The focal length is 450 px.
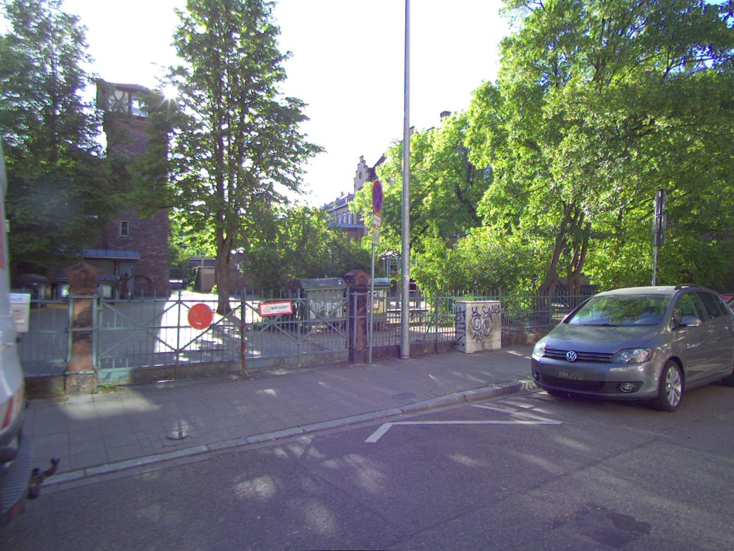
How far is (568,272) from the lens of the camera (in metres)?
14.2

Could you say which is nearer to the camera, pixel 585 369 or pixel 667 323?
pixel 585 369

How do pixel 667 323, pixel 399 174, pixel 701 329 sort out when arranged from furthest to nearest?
pixel 399 174, pixel 701 329, pixel 667 323

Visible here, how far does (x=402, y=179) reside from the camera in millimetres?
8866

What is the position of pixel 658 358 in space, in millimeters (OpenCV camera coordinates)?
(3676, 1003, 5820)

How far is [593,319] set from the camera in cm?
657

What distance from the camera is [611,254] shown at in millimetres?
15116

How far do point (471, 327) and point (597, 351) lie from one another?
383 cm

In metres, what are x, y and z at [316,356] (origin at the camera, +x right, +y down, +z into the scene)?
(-0.90, 1.39, 8.01)

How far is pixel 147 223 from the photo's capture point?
33081 millimetres

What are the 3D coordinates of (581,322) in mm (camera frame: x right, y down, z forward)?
(3038, 632, 6504)

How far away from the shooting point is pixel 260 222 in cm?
1296

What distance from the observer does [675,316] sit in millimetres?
6244

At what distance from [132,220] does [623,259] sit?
31153 millimetres

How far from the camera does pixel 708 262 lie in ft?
60.1

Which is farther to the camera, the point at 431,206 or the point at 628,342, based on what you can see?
the point at 431,206

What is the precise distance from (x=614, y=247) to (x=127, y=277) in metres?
25.3

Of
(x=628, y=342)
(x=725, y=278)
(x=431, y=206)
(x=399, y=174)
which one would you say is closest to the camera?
(x=628, y=342)

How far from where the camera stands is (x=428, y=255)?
14128 mm

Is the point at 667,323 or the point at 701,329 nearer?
the point at 667,323

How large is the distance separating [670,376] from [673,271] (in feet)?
41.5

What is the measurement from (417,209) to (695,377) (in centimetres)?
3331

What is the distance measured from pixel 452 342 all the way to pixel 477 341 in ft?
1.80
